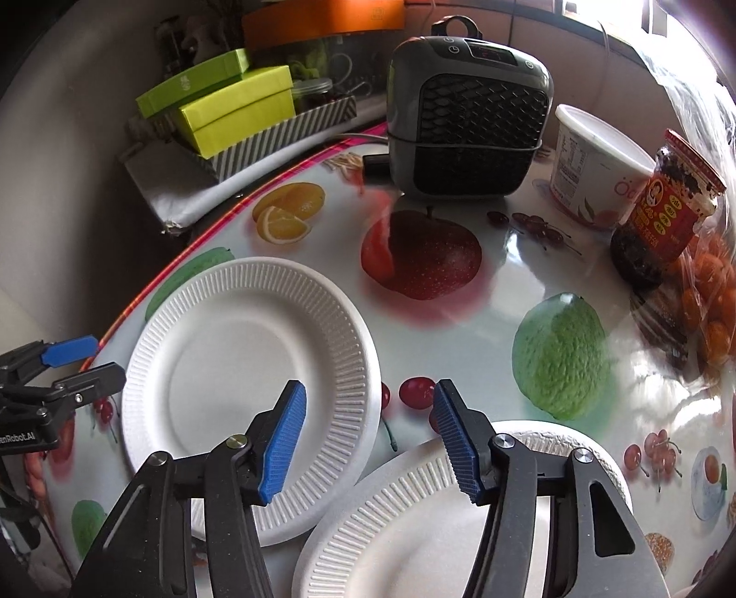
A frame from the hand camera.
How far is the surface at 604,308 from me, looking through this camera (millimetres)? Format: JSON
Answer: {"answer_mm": 154}
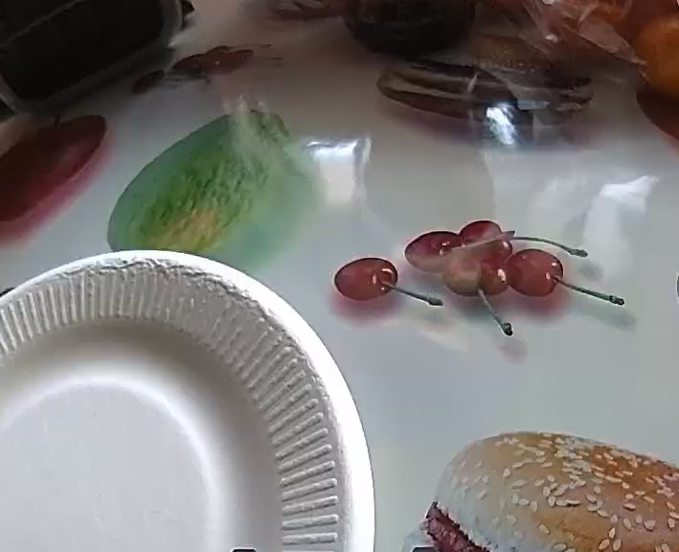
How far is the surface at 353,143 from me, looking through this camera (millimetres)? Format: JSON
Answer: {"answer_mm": 231}
